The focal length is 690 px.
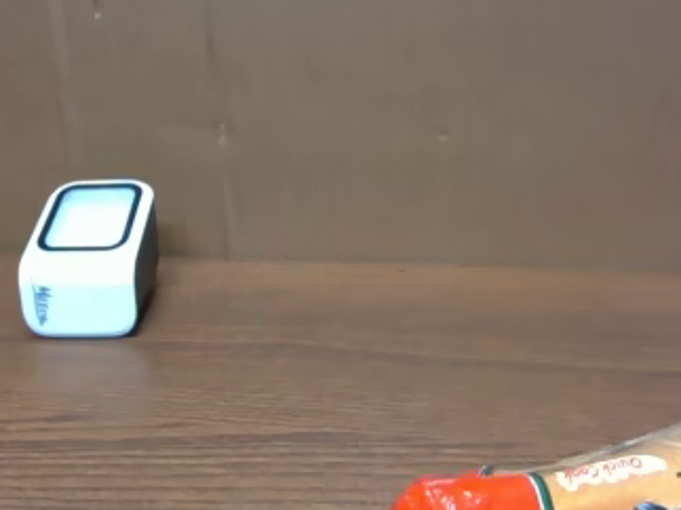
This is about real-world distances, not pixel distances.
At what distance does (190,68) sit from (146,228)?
5.97 inches

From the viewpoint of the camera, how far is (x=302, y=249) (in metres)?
0.64

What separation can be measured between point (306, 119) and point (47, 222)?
0.762 ft

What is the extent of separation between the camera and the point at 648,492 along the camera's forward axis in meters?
0.28

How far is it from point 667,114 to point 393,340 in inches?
11.15

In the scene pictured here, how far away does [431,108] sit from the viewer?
58.1 cm

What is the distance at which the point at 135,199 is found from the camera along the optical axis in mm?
551

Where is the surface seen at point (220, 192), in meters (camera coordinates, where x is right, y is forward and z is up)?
(-0.112, 0.630, 0.057)

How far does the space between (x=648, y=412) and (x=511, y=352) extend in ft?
0.32

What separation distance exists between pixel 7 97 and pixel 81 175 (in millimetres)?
96

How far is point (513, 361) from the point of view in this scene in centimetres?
47.9

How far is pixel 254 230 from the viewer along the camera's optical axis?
0.64m

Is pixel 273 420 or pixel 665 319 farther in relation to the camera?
pixel 665 319

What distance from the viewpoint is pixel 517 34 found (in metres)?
0.55

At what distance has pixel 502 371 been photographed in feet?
1.53

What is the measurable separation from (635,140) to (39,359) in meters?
0.49

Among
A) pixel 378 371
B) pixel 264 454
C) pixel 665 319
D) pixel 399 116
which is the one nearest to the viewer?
pixel 264 454

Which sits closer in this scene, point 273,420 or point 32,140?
point 273,420

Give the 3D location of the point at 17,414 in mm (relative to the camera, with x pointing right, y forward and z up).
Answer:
(-208, 420, -103)

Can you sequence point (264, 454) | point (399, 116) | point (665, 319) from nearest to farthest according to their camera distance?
point (264, 454), point (665, 319), point (399, 116)

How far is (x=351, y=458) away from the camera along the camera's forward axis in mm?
384

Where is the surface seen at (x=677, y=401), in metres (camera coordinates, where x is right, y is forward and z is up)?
(0.209, 0.437, -0.092)

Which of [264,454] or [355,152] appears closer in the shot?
[264,454]
